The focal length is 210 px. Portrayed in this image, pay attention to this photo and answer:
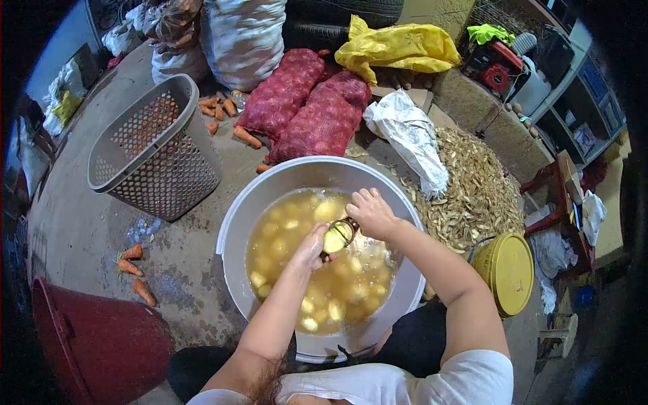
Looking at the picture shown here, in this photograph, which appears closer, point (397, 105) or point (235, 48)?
point (235, 48)

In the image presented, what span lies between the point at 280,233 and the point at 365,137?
0.599 m

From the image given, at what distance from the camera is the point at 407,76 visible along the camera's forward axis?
962 mm

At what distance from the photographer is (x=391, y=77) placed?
3.110ft

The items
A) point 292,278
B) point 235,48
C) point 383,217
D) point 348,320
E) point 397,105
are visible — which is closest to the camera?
point 292,278

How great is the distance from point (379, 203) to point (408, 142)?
46.3 cm

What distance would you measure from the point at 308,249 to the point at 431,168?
0.615 m

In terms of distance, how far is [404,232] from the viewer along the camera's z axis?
38.4 cm

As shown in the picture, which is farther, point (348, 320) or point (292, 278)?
point (348, 320)

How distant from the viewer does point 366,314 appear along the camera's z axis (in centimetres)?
56.7

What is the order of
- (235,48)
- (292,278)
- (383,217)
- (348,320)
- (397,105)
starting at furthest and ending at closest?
(397,105) > (235,48) > (348,320) > (383,217) > (292,278)

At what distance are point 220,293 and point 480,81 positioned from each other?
5.195ft

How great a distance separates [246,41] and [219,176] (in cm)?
58.3

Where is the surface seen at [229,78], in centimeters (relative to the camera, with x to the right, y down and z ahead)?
(-44.7, -62.0, 79.9)

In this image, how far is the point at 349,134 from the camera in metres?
0.801

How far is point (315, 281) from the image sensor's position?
0.590 metres

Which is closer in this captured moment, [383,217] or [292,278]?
[292,278]

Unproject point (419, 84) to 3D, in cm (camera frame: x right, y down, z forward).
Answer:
(68.6, -84.8, 115.3)

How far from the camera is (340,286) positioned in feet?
1.949

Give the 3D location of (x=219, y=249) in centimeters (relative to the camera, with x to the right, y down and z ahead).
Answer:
(-26.7, 11.6, 49.1)

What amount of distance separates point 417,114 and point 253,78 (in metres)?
0.799

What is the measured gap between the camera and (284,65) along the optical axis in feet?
2.706

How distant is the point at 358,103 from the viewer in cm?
81.6
